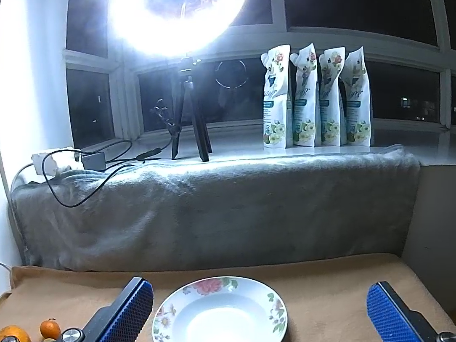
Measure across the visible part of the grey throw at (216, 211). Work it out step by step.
Physical span ≈ 17.8 cm
Opposite edges: (214, 162), (220, 267)
Span in pixels = √((220 - 214)² + (267 - 162)²) = 105 px
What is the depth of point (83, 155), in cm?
44.5
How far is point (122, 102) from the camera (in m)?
0.98
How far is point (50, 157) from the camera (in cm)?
37.3
